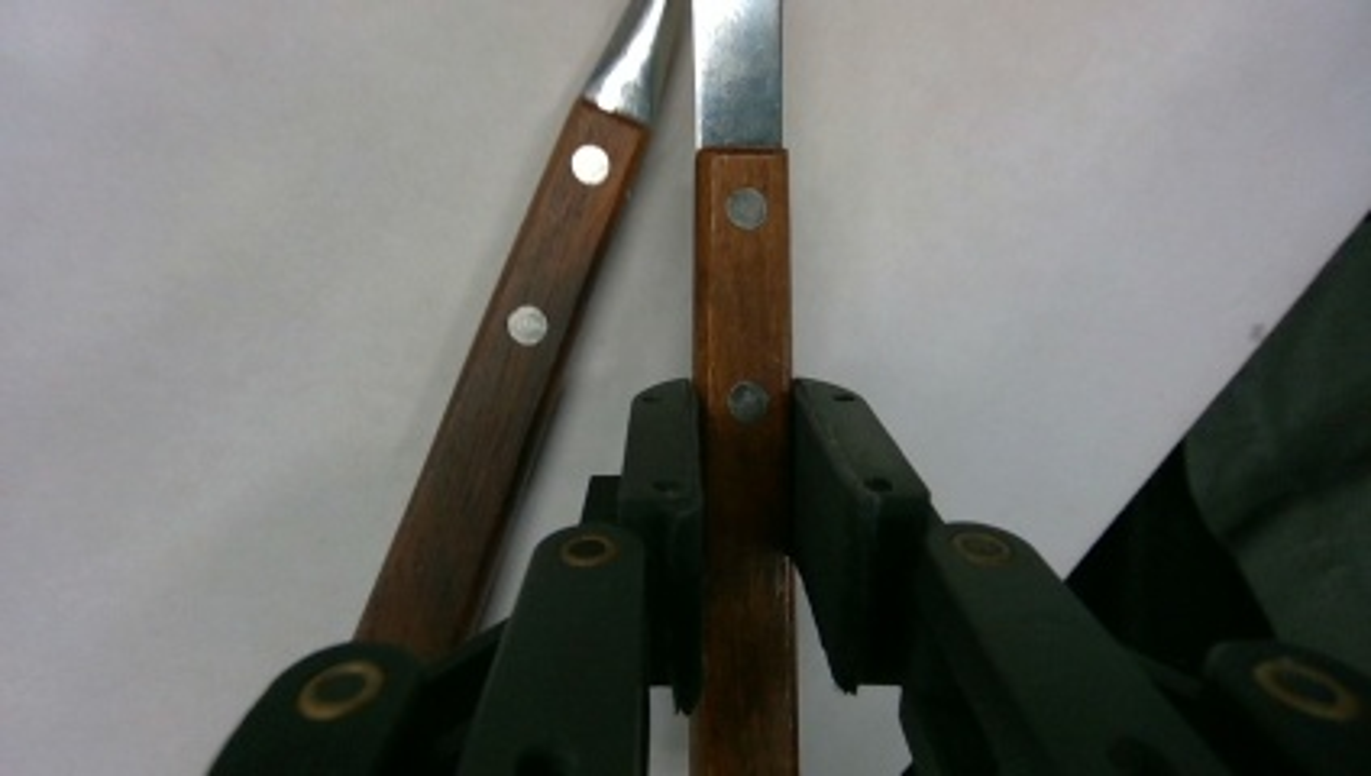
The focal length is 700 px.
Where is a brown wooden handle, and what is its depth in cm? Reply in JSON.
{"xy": [431, 590], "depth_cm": 10.6}
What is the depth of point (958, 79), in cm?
12.9
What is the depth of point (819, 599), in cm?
8.0
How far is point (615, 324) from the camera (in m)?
0.118
